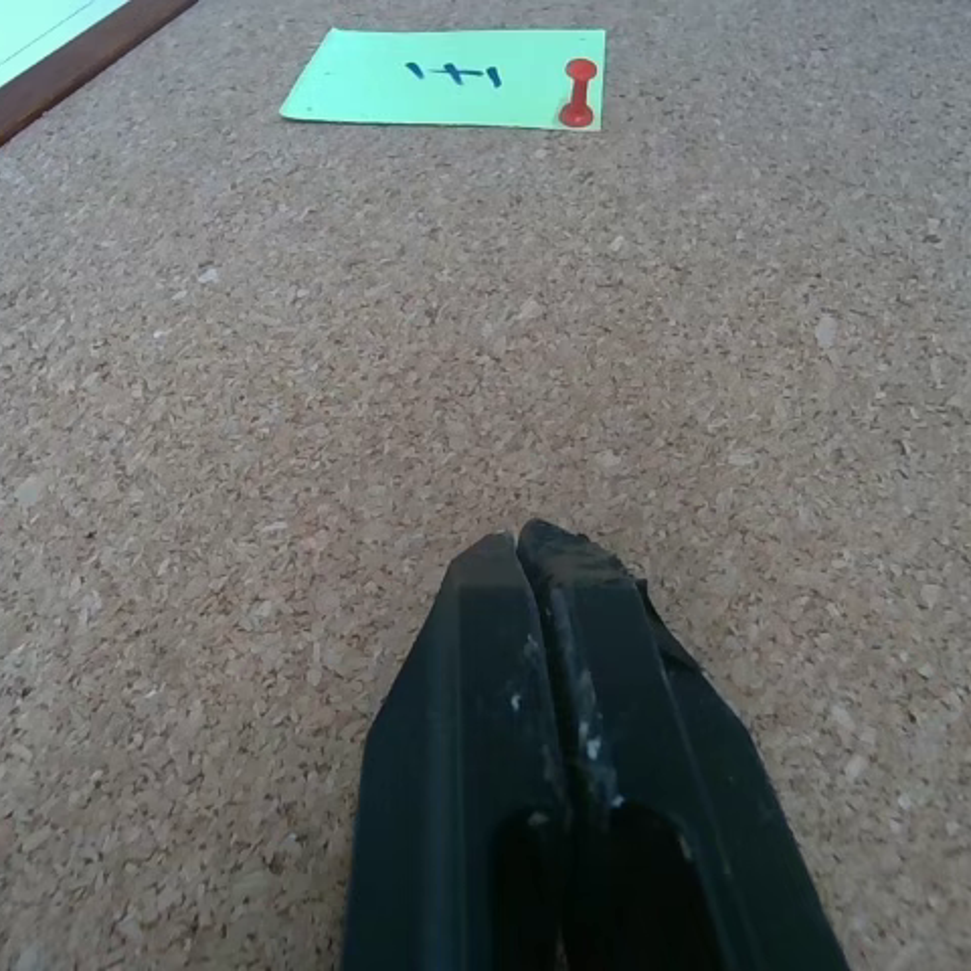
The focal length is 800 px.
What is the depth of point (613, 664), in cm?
6.8
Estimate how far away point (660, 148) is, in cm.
16.9
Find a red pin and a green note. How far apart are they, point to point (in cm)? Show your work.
Red pin: pixel (575, 116), depth ≈ 17.9 cm
Green note: pixel (500, 79), depth ≈ 19.2 cm
Offset across the image ≈ 2.2 cm
Depth offset = 19.2 − 17.9 = 1.3 cm
Straight-line distance = √(offset across the image² + depth offset²) = √(2.2² + 1.3²) = 2.6 cm
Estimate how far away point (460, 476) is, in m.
0.117
